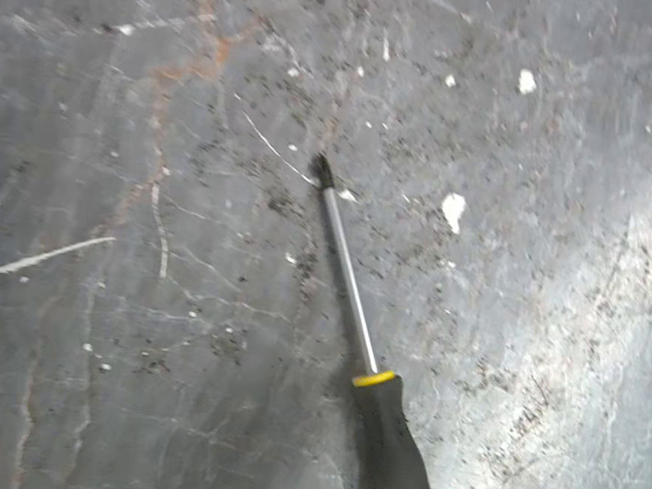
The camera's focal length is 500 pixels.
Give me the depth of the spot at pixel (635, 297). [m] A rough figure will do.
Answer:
~0.18 m
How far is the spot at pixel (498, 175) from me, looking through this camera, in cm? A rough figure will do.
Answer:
~19 cm
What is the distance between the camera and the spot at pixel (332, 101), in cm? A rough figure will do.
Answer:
~19 cm
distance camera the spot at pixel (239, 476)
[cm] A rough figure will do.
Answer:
~18 cm
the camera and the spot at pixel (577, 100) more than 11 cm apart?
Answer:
yes
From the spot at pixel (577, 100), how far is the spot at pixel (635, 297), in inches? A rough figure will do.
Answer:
~3 in
